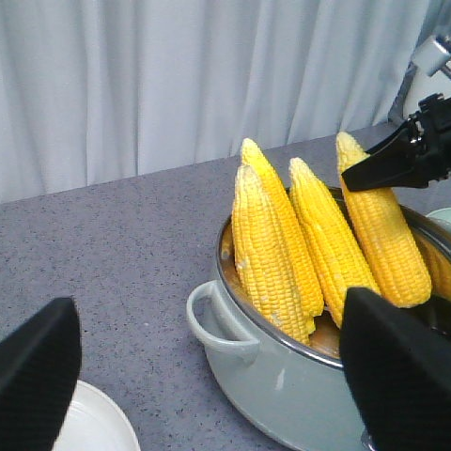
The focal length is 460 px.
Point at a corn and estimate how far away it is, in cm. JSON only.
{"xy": [342, 268], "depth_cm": 44.7}
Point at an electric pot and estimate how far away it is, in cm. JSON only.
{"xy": [287, 385], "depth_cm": 35.3}
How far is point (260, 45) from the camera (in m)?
0.733
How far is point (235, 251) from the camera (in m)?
0.411
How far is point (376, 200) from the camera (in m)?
0.463
